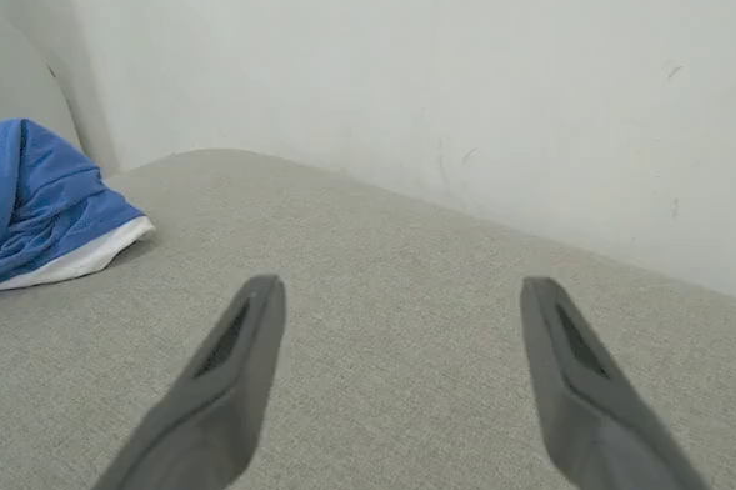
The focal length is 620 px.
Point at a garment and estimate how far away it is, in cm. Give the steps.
Position in the image: (6, 213)
Edges: (1, 121), (27, 285)
Apparent size = √((27 - 1)² + (285 - 121)²) = 166 px
Actual size ≈ 12.3 cm
Depth = focal length × actual size / apparent size = 620 × 12.3 / 166 = 45.9 cm
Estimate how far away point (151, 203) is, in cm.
57.2
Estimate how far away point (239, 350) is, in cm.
9.1
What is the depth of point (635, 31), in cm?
54.3
